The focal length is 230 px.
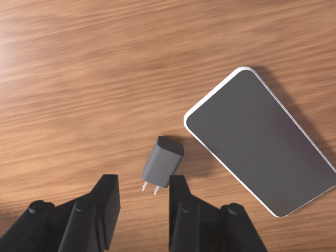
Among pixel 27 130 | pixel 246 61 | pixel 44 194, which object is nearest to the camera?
pixel 246 61

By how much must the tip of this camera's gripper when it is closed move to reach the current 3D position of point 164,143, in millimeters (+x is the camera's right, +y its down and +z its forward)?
(7, -12, 115)

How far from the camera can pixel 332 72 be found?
0.203 metres

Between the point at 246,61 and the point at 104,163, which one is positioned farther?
the point at 104,163

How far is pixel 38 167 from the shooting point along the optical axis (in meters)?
0.246

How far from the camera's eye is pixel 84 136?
0.232 metres

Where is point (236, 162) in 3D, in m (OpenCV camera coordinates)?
(0.067, 0.036, 0.229)

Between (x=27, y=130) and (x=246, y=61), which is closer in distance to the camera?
(x=246, y=61)

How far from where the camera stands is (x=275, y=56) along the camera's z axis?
0.199m

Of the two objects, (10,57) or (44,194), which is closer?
(10,57)

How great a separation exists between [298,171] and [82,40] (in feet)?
0.774

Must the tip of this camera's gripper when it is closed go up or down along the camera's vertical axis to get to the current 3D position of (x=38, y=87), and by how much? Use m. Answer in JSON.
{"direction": "up", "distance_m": 0.063}

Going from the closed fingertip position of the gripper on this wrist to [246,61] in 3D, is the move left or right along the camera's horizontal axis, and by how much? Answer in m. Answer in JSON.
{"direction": "right", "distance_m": 0.078}

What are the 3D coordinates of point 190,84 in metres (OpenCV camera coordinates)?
(0.020, -0.038, 0.210)

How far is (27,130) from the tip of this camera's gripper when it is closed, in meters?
0.184

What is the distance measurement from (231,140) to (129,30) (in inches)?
5.29

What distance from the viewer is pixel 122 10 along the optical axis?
0.189 meters

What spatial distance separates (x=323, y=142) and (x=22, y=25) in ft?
0.961

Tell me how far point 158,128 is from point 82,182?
0.105 meters

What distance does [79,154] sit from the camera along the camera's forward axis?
24.0 cm

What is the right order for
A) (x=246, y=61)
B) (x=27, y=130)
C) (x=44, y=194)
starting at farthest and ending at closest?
(x=44, y=194) > (x=27, y=130) > (x=246, y=61)

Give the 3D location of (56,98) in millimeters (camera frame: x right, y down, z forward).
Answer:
(-104, -26, 218)

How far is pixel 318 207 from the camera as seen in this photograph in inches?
10.15

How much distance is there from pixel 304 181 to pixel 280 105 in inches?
3.50

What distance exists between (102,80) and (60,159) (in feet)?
0.322

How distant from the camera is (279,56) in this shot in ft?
0.653
